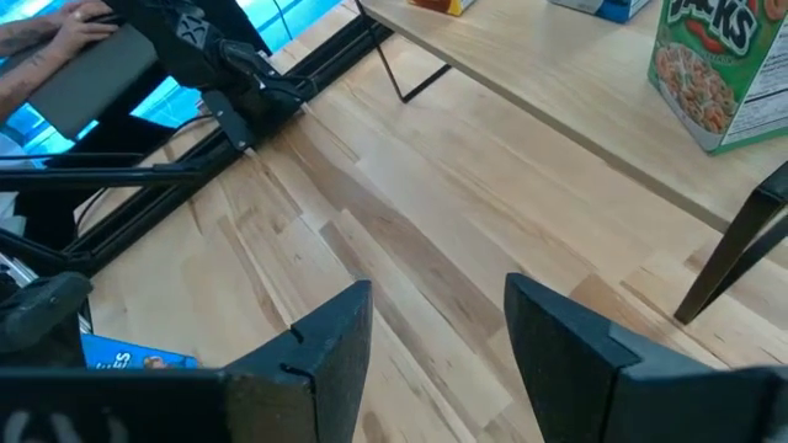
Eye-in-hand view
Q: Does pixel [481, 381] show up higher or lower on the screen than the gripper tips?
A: Pixel [481, 381] is lower in the image.
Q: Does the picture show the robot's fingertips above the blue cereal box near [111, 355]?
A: Yes.
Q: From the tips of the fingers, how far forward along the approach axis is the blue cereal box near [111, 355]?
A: Approx. 7.6 in.
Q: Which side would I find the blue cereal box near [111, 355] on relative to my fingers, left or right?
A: The blue cereal box near [111, 355]? left.
